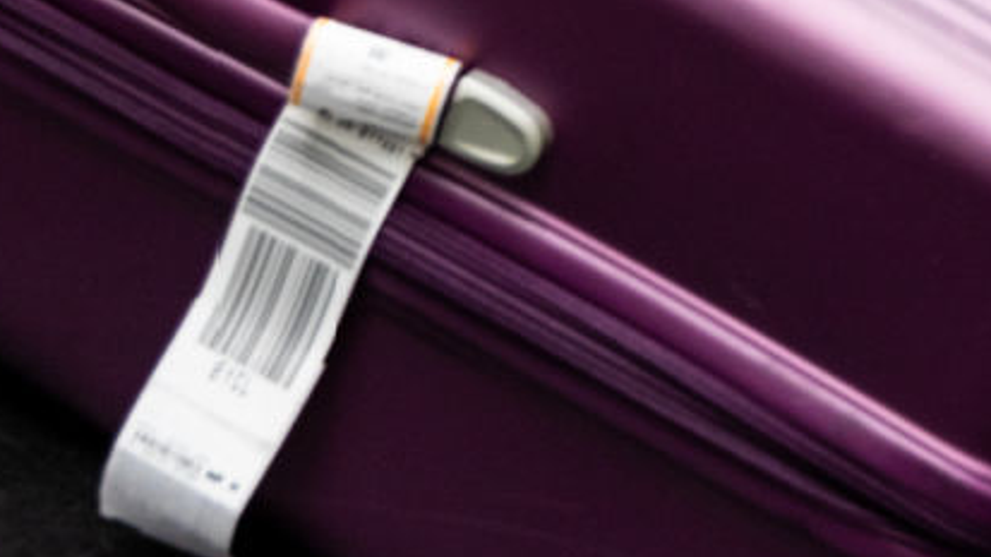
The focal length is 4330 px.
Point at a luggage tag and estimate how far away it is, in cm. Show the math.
Pixel: (277, 286)
Opposite edges: (157, 538), (397, 44)
Size in pixels = sqrt((397 - 157)^2 + (538 - 44)^2) = 549 px
True size ≈ 20.6 cm
Distance from the camera = focal length * true size / size in pixels = 4330 * 20.6 / 549 = 162.5 cm
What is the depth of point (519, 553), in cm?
160.8
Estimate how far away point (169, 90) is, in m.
1.640
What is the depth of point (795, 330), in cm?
156.9
